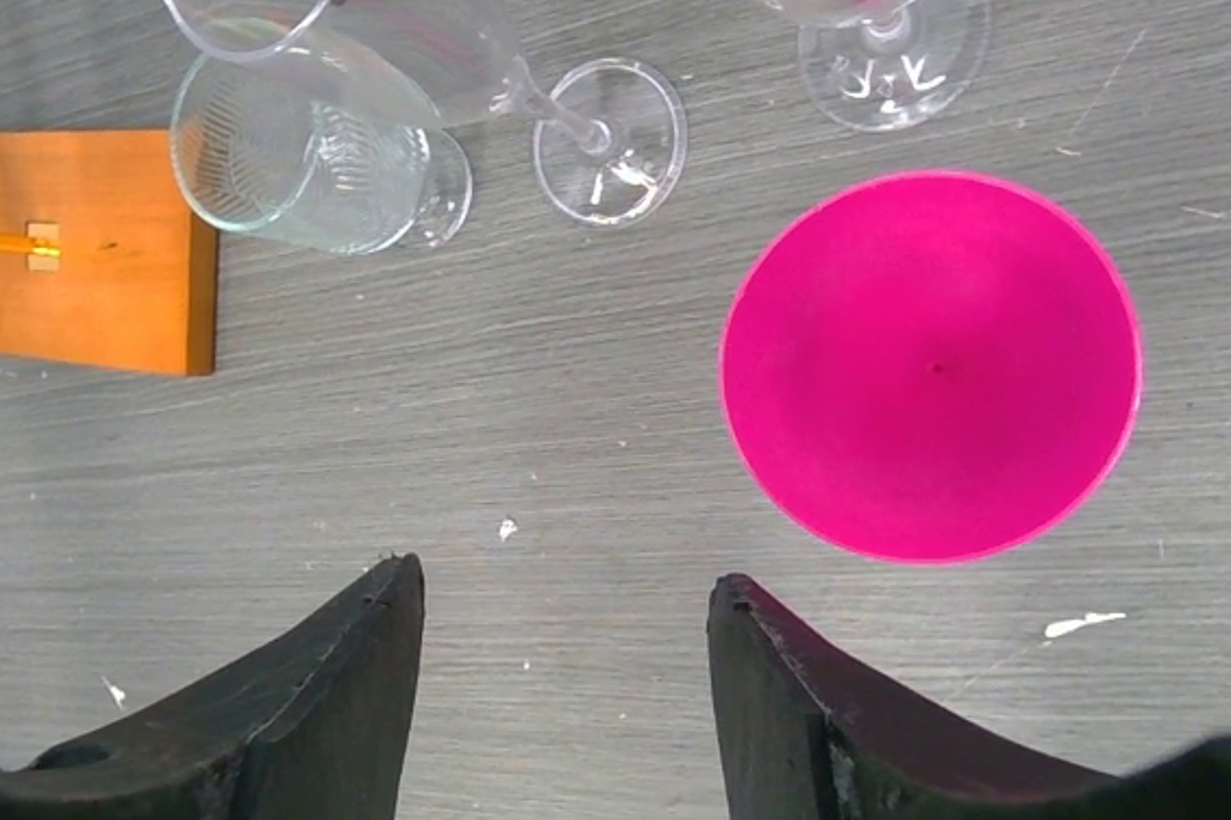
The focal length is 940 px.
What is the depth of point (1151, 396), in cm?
32.1
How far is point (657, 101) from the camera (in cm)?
37.9
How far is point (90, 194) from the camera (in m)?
0.481
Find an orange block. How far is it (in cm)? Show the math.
Position in the image: (116, 312)
Edge pixels: (66, 133), (66, 362)
Span in the image = 362 - 133 = 229 px
Real span ≈ 11.8 cm
Depth = focal length * real span / span in the image = 940 * 11.8 / 229 = 48.4 cm
